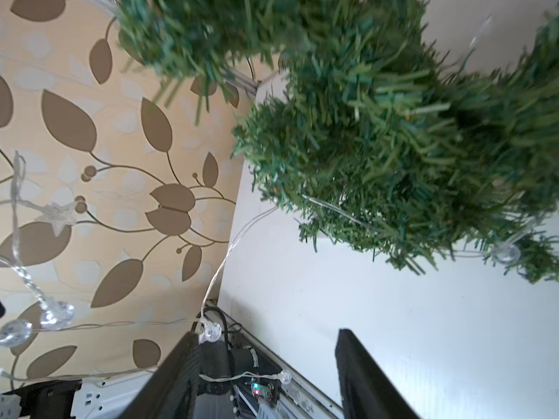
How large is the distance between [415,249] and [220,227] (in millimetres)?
769

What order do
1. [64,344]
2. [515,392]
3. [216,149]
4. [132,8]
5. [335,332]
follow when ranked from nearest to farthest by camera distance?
[132,8]
[515,392]
[335,332]
[64,344]
[216,149]

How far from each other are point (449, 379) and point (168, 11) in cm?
41.6

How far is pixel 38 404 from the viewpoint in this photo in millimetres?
398

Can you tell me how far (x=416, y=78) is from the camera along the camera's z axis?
0.431 ft

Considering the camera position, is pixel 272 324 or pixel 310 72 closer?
pixel 310 72

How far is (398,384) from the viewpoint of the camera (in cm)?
34.7

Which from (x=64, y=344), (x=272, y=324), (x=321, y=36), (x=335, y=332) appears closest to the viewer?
(x=321, y=36)

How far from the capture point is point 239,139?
0.545 ft

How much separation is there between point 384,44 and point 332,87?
1.24 inches

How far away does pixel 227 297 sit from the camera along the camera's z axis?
2.422 feet

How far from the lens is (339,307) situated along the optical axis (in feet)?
1.44

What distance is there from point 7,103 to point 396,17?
80.7 centimetres

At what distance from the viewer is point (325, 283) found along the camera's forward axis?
47.1 centimetres

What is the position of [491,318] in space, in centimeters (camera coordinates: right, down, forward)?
(23.2, 11.3, 29.1)

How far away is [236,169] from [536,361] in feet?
2.67

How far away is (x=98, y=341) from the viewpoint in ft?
2.15

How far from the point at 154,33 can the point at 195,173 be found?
29.49 inches

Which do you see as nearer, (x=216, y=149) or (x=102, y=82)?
(x=102, y=82)

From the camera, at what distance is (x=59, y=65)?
1.906 ft

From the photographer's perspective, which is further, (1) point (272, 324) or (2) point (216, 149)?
(2) point (216, 149)

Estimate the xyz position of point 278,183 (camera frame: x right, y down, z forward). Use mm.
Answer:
(-1, -16, 163)

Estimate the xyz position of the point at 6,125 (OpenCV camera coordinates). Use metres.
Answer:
(-0.637, -0.183, 0.525)
